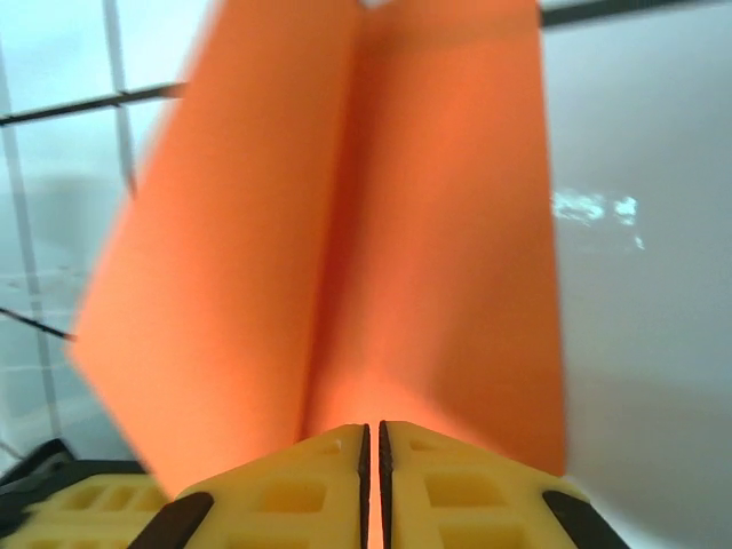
### How much further away from here is the point at (39, 247) than the point at (108, 237)?
A) 3.8 cm
B) 1.9 cm
A

### Let me know the depth of the point at (421, 212).
A) 5.9 cm
B) 9.8 cm
B

### Give the depth of the point at (310, 233) relative to the camera.
A) 1.3 cm
B) 2.6 cm
C) 5.1 cm
D) 10.1 cm
D

### Please report the distance between the lens and the point at (32, 113).
A) 19.3 cm
B) 32.5 cm
C) 6.8 cm
D) 11.4 cm
A

### Give me the direct distance from the point at (376, 389) to the point at (32, 113).
A) 10.5 cm
B) 19.4 cm
B

### Is the point at (376, 389) more than 20 cm from where the picture was taken?
A) No
B) Yes
A

### Please report the distance between the lens and the point at (251, 410).
A) 10.1 cm
B) 17.4 cm
A

### Let me check the distance from the point at (310, 233) to the point at (251, 410).
A) 8.5 cm
B) 4.2 cm
B

